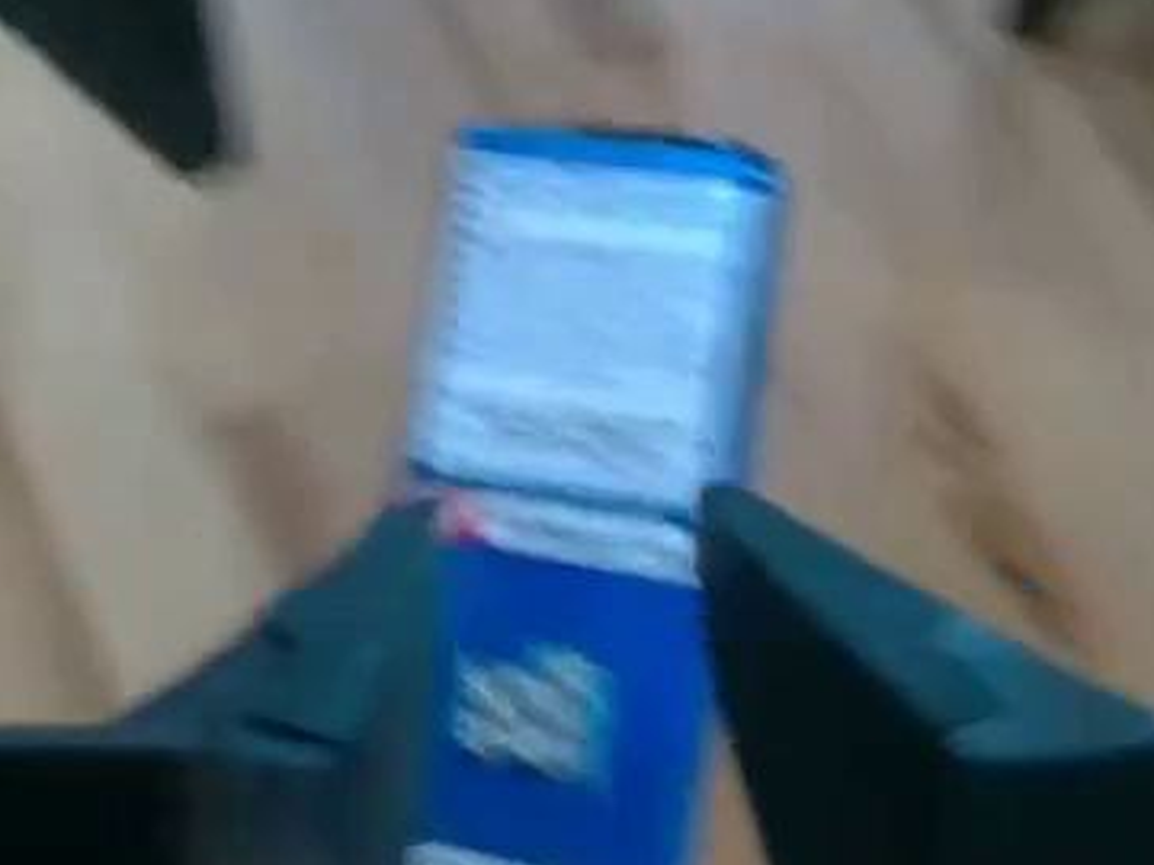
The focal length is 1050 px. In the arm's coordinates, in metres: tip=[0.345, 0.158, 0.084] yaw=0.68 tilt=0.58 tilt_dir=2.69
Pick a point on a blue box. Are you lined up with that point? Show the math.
Blue box: pixel (594, 395)
Where the gripper would land: (604, 525)
Gap right in the image ≈ -0.001 m
Gap up in the image ≈ 0.016 m
Image right, in the arm's axes = (cos(yaw), sin(yaw)) = (cos(0.68), sin(0.68)) = (0.778, 0.629)
Image up, in the arm's axes = (-sin(yaw), cos(yaw)) = (-0.629, 0.778)
Move = gap right × image right + gap up × image up = -0.001 × (0.778, 0.629) + 0.016 × (-0.629, 0.778) = (-0.011, 0.012) m
Goal = tip + move = (0.345, 0.158) + (-0.011, 0.012) = (0.334, 0.170) m
Distance to move = √((-0.011)² + 0.012²) = 0.016 m
Lined up (within 0.02 m)? 0.016 < 0.02, so yes
